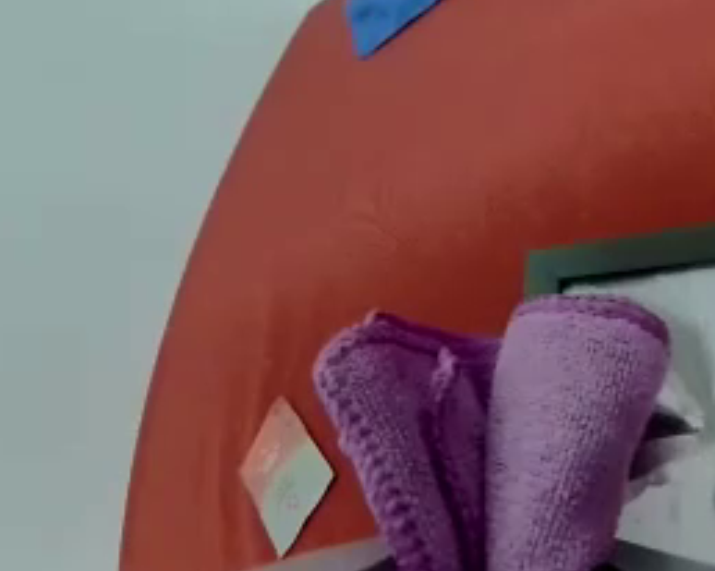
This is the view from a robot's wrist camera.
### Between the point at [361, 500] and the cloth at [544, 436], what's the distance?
14.1 cm

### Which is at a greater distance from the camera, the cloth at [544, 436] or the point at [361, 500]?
the point at [361, 500]

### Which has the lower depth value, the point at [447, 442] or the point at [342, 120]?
the point at [447, 442]

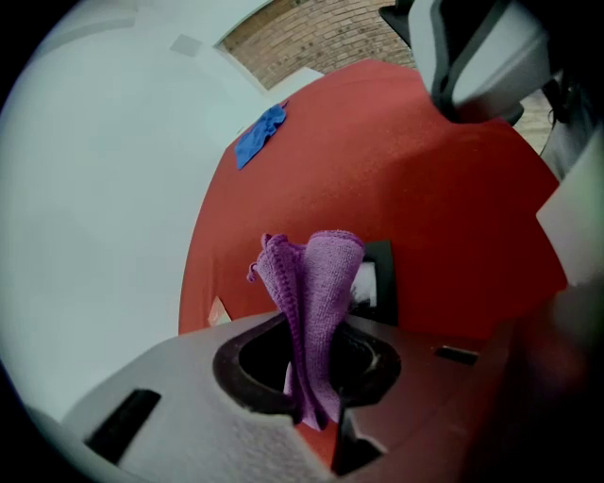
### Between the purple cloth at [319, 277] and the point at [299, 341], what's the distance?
3.9 cm

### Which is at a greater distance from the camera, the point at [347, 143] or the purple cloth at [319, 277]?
the point at [347, 143]

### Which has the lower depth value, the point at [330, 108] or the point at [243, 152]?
the point at [330, 108]

